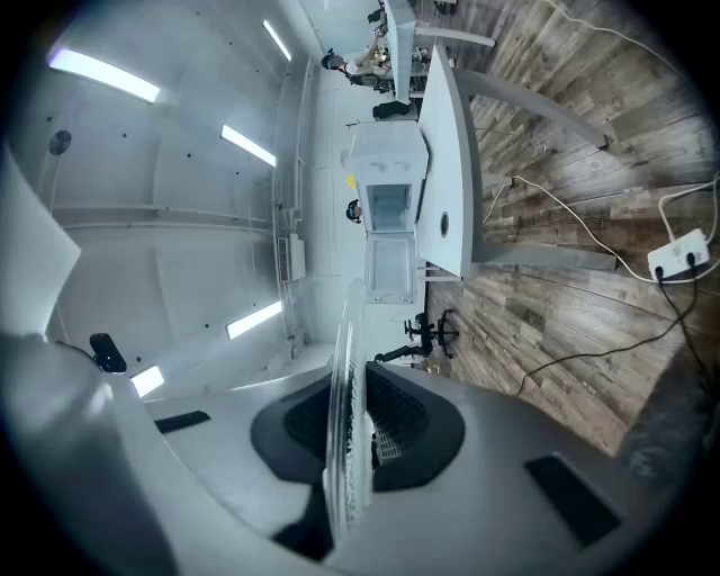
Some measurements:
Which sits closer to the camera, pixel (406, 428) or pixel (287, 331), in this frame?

Pixel (406, 428)

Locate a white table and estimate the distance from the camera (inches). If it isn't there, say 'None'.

(450, 147), 11.3 inches

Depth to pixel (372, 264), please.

31.2 inches

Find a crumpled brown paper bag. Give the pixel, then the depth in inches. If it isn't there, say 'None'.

None

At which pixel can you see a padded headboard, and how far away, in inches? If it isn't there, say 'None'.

None

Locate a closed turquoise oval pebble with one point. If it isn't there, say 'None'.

None

